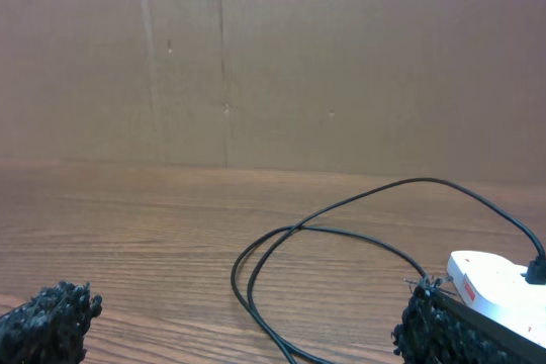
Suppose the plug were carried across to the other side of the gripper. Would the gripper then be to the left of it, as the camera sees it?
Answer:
no
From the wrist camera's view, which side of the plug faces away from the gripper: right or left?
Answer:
right
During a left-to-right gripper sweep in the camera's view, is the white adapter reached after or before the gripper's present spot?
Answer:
after
